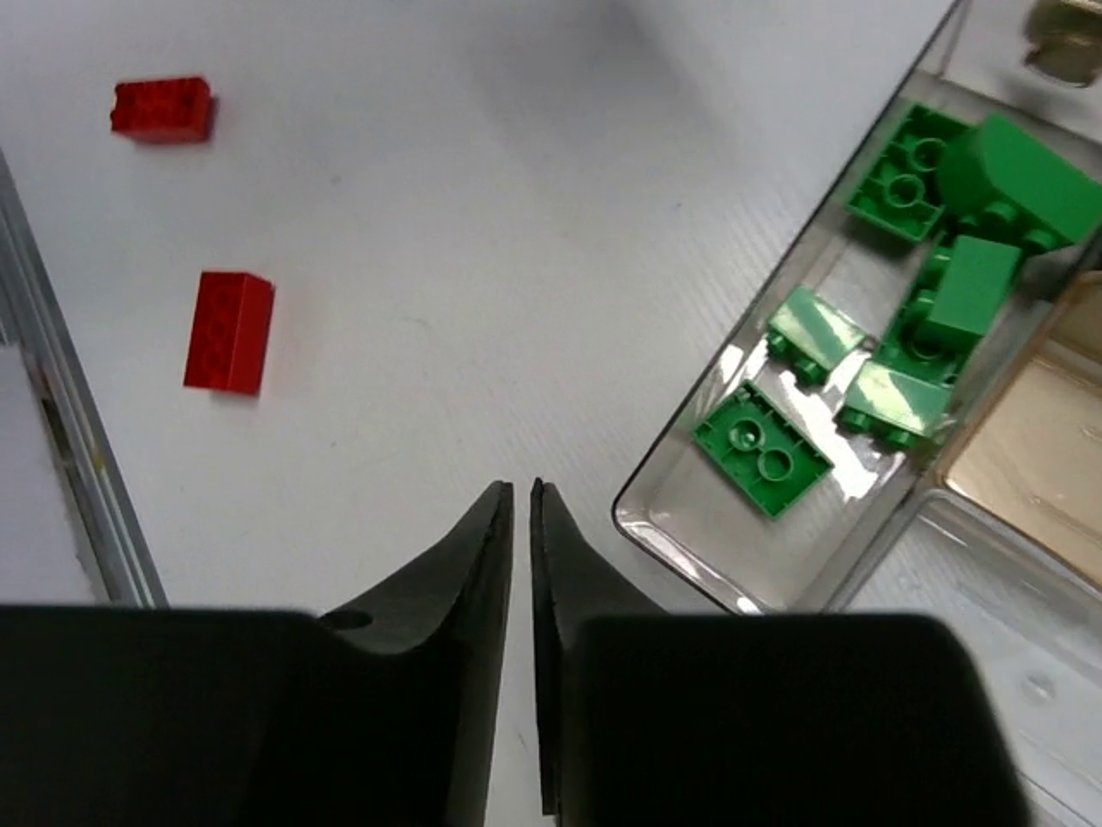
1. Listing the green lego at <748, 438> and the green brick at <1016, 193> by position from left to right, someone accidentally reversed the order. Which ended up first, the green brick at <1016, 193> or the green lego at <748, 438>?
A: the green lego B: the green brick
B: the green brick
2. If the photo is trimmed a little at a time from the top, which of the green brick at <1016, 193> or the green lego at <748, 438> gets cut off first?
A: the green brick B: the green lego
A: the green brick
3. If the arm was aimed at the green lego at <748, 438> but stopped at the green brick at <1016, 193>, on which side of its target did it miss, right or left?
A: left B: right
B: right
